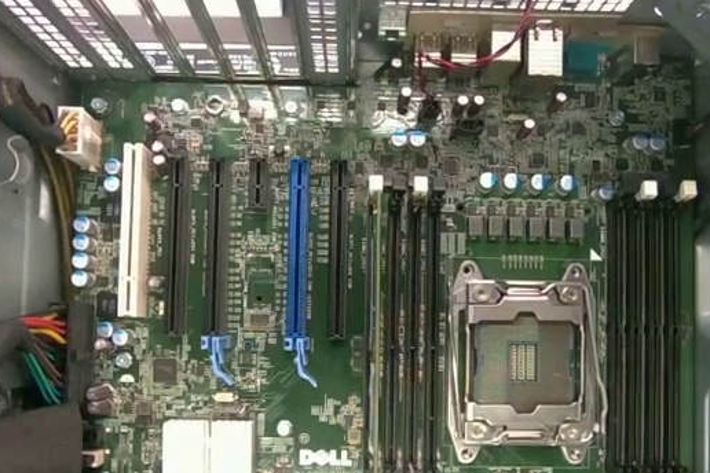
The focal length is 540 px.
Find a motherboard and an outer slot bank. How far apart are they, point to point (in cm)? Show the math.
Motherboard: pixel (548, 140), depth ~ 28.5 cm
Outer slot bank: pixel (650, 333), depth ~ 27.8 cm
Offset across the image ~ 11.3 cm
Depth offset = 28.5 - 27.8 = 0.7 cm
Distance = sqrt(offset across the image**2 + depth offset**2) = sqrt(11.3**2 + 0.7**2) = 11.3 cm
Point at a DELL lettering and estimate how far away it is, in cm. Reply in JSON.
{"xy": [325, 458], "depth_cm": 27.7}
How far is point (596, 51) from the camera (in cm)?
27.7
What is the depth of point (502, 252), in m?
0.282
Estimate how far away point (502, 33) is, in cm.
25.7
